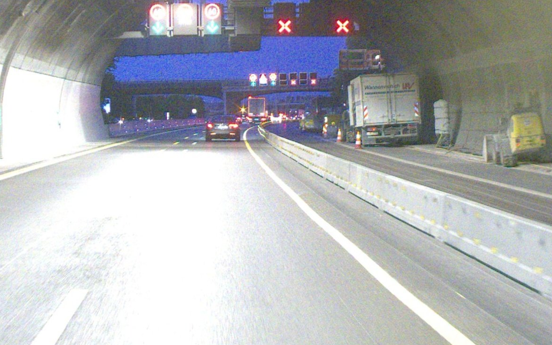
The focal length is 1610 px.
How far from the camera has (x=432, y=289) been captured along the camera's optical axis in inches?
557

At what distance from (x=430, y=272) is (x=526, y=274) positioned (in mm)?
1446

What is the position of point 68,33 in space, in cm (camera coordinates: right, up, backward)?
(-760, 509, -5880)

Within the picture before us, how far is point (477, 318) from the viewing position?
12103mm

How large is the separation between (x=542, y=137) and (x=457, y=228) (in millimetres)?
26253

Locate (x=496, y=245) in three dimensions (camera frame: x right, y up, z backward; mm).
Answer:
(2188, -721, -16108)

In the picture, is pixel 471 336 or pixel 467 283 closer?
pixel 471 336

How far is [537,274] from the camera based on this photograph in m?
13.9

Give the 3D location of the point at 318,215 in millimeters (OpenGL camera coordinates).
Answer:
(627, -645, -24067)

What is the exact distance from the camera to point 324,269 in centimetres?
1571

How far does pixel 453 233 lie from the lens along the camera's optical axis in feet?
61.2

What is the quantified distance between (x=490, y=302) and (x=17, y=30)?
35384 millimetres

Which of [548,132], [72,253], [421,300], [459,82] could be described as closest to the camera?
[421,300]

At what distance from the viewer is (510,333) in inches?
447

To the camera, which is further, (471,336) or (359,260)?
(359,260)

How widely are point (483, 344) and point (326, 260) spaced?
612 centimetres

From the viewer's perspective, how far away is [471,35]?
6061 cm

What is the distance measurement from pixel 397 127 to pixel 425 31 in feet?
14.4

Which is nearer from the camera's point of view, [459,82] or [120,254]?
[120,254]

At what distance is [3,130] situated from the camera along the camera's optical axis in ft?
159

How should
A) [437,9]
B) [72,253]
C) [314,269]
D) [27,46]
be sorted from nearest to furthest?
[314,269], [72,253], [27,46], [437,9]

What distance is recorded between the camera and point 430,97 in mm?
71009

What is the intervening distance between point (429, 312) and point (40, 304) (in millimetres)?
3038
